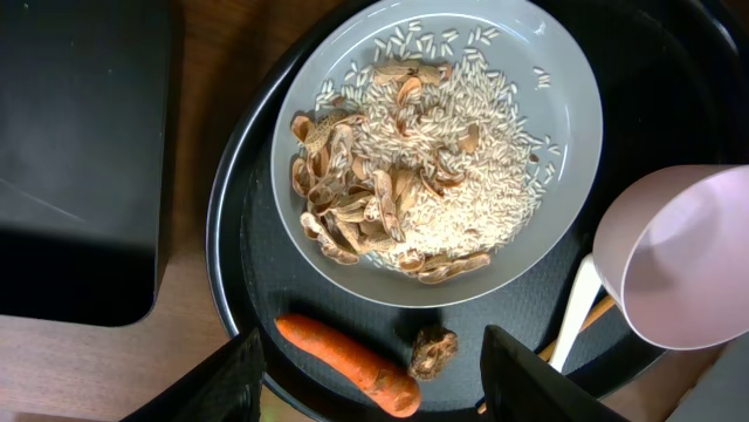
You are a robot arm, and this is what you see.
On the wrist cam picture, the large round black tray at (664, 46) is away from where the fingers aim, vertically, by 2.5 inches up.
The forward distance from the fingertips along the gripper's axis to the large round black tray at (664, 46) is 6.5 inches.
Compared with the fingertips, the large round black tray at (664, 46) sits off to the side by 6.5 inches to the right.
